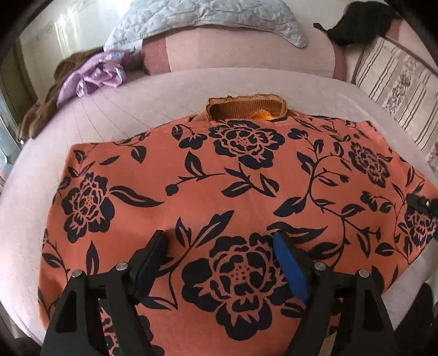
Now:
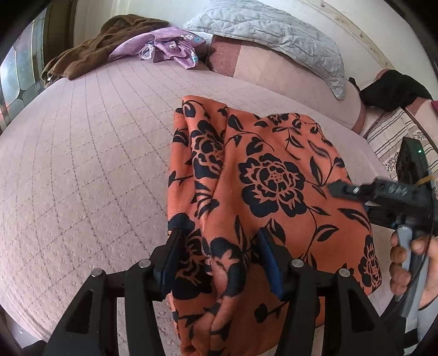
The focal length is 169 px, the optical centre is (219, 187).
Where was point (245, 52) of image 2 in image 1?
[172, 42]
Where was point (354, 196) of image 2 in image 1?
moved
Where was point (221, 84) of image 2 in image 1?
[149, 86]
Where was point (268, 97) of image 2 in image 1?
[206, 76]
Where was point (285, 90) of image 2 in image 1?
[231, 60]
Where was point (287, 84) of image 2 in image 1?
[231, 53]
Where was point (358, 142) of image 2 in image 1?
[344, 89]
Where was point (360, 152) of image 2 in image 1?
[346, 99]
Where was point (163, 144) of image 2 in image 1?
hidden
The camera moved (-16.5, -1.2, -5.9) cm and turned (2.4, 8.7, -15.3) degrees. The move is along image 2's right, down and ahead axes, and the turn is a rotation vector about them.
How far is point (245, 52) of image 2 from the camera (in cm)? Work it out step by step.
Match in image 1: (172, 42)
Lens distortion: too large to triangulate
Estimated depth ~ 42.0 cm
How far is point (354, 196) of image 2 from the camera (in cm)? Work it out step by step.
Match in image 1: it moved, so can't triangulate
Estimated depth ~ 14.8 cm
